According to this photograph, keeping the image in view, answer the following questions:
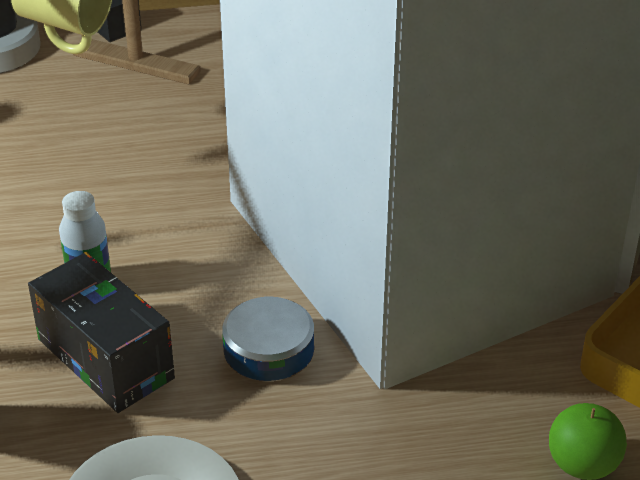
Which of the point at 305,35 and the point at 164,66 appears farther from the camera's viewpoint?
the point at 164,66

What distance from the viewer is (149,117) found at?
1559 mm

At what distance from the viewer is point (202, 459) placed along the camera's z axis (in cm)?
115.2

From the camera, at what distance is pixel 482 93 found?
42.04 inches

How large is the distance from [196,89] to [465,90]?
609 millimetres

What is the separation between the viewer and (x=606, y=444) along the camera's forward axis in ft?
3.66

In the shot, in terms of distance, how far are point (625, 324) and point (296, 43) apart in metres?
0.42

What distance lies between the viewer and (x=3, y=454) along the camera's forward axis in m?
1.17

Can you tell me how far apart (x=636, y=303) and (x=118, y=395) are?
503 millimetres

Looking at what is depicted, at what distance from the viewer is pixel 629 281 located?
1.31 metres

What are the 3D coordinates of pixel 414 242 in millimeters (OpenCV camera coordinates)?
(79, 2, 1133)

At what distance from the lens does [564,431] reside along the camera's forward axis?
1127 millimetres

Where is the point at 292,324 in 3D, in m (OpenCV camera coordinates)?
(-0.025, 0.078, 1.247)

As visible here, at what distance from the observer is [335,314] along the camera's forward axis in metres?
1.27

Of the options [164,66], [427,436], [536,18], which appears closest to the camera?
[536,18]

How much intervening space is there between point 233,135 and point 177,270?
0.485 ft
